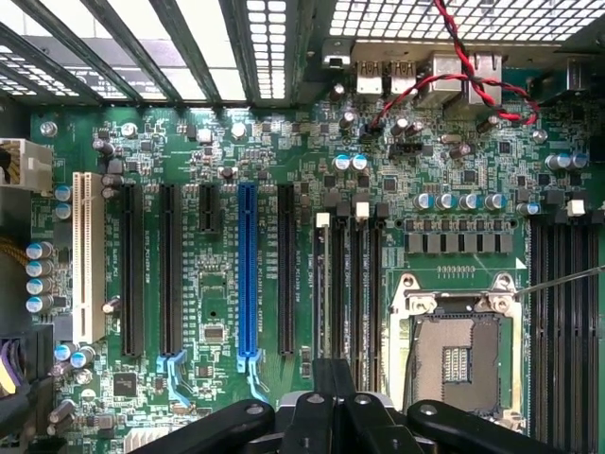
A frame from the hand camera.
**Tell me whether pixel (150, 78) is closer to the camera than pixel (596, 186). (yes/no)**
Yes.

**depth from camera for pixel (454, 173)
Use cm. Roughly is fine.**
~21 centimetres.

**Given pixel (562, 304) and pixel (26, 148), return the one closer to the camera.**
Pixel (26, 148).

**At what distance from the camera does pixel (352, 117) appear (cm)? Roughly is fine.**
~19 centimetres.

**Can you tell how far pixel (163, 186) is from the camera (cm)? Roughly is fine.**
~19 centimetres.

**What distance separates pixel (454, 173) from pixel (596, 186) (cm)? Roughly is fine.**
~9 centimetres.

